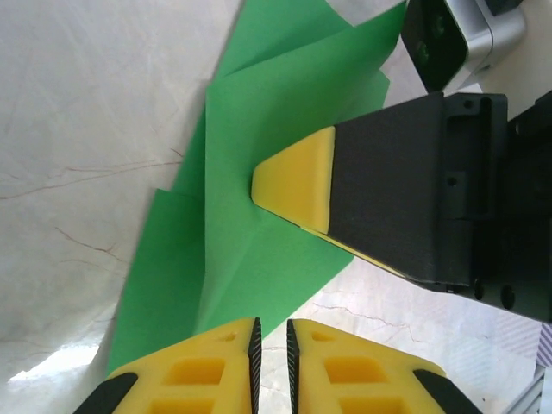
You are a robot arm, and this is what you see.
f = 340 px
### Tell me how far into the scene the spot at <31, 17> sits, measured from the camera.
~87 millimeters

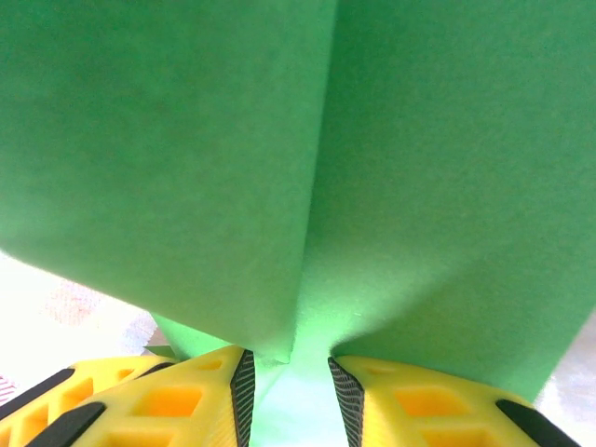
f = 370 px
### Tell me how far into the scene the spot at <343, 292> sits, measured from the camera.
~69 millimeters

